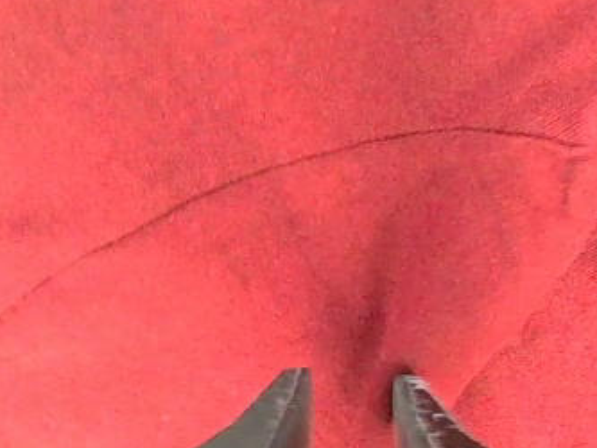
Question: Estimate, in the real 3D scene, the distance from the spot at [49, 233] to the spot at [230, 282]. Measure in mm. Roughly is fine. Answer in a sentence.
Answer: I get 50 millimeters.

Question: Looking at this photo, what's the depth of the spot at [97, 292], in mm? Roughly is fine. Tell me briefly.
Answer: About 188 millimeters.

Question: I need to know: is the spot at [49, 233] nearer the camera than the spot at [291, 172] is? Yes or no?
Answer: No

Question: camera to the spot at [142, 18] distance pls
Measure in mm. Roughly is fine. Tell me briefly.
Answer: 161 millimeters from the camera.

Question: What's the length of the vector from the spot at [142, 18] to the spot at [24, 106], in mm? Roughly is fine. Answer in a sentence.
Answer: I get 40 millimeters.

